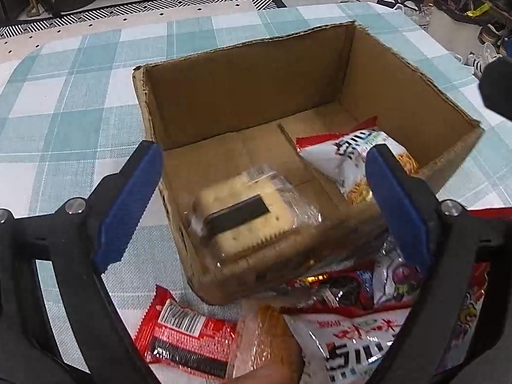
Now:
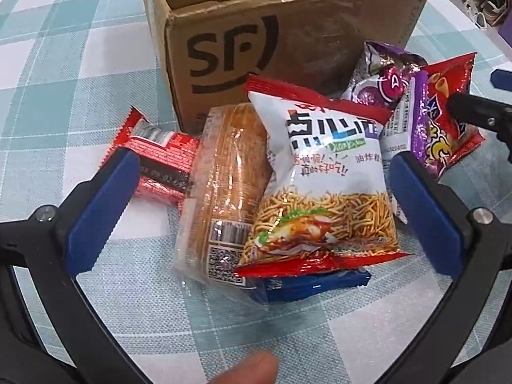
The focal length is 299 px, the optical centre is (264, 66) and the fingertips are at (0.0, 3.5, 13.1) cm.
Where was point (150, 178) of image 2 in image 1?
[187, 367]
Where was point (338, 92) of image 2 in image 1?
[369, 256]
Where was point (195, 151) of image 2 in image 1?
[230, 339]
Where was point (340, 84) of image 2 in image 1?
[371, 246]
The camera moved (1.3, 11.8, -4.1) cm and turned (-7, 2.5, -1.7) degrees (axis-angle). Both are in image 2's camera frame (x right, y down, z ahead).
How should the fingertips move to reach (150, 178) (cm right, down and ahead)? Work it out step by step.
In image 1: (187, 367)
Lens distortion: too large to triangulate
Depth by eye ≈ 18.7 cm
Right of the camera ≈ -7.9 cm
Down from the camera ≈ 7.8 cm
From the fingertips = (right, down, depth) − fingertips = (-7.9, 7.8, 18.7) − (0.0, 3.5, 13.1) = (-7.9, 4.3, 5.6) cm
Would the fingertips close on that exact spot? no
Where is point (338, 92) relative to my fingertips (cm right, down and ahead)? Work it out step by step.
In image 1: (369, 256)
Lens distortion: too large to triangulate
Depth by eye ≈ 28.2 cm
Right of the camera = (x − centre x) × depth / focal length = (338 − 264) × 28.2 / 299 = 7.0 cm
Down from the camera = (y − centre y) × depth / focal length = (92 − 66) × 28.2 / 299 = 2.5 cm
From the fingertips = (right, down, depth) − fingertips = (7.0, 2.5, 28.2) − (0.0, 3.5, 13.1) = (7.0, -1.0, 15.1) cm
Would the fingertips close on that exact spot? no
